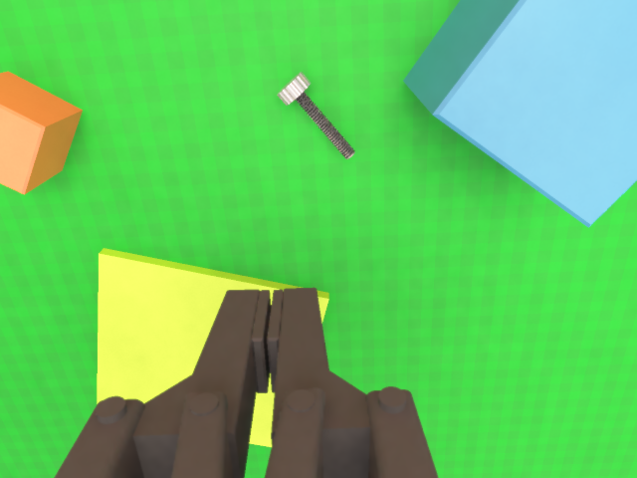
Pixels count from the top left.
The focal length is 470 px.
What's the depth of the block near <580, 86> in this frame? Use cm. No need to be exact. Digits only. 12
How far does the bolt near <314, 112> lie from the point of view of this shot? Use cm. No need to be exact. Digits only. 17
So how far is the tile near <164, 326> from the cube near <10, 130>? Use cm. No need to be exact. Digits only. 10
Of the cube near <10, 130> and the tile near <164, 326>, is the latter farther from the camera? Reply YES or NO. YES.
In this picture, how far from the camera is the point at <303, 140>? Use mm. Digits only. 184
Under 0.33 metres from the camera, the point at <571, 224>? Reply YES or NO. YES.
